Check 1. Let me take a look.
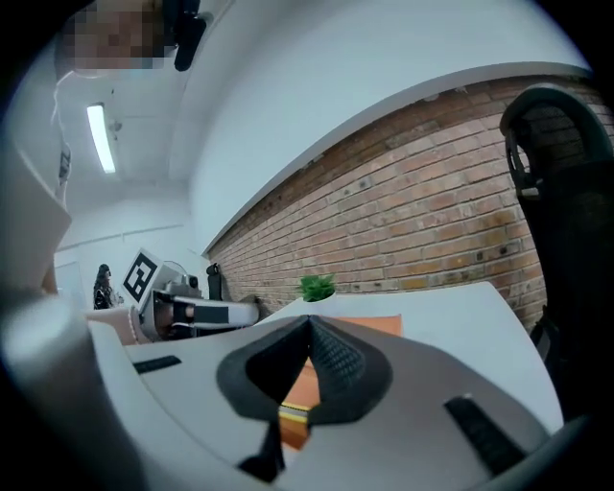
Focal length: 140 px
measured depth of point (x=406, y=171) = 495 mm
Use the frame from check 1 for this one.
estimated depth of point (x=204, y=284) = 2599 mm
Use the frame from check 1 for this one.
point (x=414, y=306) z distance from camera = 366 mm
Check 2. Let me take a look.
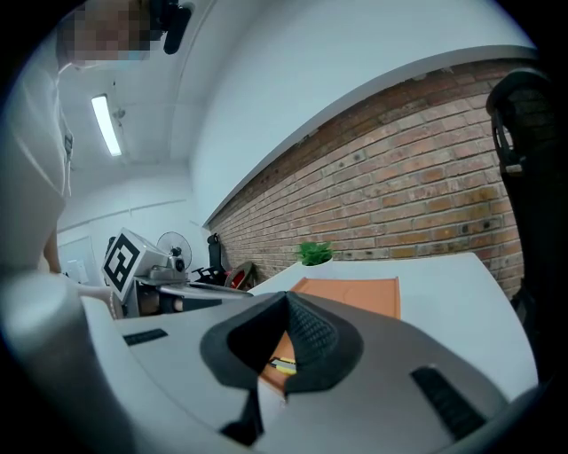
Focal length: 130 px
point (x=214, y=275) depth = 2026 mm
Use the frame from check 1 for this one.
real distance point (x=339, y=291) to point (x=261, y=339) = 804 mm
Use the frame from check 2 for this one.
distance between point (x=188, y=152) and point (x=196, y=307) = 3807 mm
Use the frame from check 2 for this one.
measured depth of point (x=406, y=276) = 319 mm
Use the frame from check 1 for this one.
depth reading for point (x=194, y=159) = 2126 mm
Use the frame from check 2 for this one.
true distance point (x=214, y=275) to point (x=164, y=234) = 1317 mm
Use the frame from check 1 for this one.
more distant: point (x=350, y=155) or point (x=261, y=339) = point (x=350, y=155)
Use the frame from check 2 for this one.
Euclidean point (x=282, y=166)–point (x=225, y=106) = 1046 mm
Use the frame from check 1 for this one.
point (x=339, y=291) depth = 812 mm
